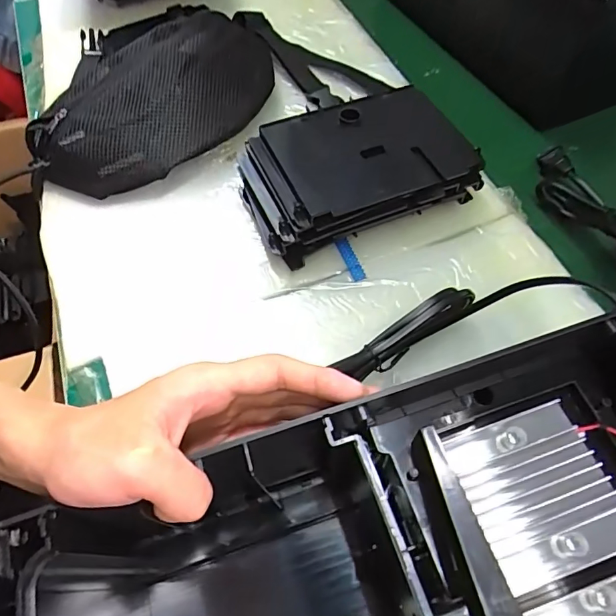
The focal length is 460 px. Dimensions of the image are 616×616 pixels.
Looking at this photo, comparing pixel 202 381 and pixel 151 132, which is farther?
pixel 151 132

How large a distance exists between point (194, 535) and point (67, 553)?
0.076 m

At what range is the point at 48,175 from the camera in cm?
46.5

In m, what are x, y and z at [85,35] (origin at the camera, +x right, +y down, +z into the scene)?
(-0.279, -0.343, 0.576)

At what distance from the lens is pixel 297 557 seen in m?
0.298

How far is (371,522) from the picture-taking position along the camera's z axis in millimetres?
306

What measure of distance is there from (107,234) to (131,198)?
62mm

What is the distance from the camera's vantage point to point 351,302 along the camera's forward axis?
1.295 ft

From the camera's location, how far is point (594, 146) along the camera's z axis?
0.563 meters

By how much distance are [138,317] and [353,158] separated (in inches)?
13.37

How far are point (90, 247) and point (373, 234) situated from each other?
32.3cm

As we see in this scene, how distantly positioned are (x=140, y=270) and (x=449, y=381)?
0.409m

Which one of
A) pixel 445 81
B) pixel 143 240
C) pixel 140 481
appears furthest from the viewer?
pixel 445 81

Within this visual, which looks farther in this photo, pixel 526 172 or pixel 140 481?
pixel 526 172

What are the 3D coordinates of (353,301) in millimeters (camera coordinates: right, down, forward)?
(39, -5, 394)

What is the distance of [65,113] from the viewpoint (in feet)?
1.466

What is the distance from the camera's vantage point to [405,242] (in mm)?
418

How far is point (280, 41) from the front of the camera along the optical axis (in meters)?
0.583

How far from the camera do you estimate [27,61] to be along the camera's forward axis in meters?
0.613

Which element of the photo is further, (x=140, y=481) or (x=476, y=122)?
(x=476, y=122)

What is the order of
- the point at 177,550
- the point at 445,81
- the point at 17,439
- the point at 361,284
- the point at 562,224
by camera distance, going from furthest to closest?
the point at 445,81 > the point at 562,224 > the point at 361,284 > the point at 177,550 > the point at 17,439

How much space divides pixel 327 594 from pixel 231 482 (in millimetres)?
92

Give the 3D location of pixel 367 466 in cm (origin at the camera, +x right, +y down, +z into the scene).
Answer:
(2.6, 7.0, 20.2)
